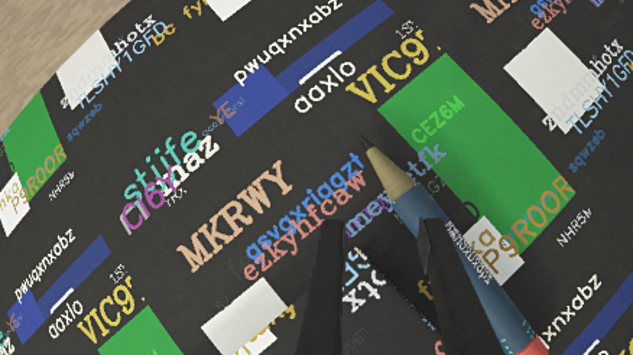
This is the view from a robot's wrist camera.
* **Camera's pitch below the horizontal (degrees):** 77
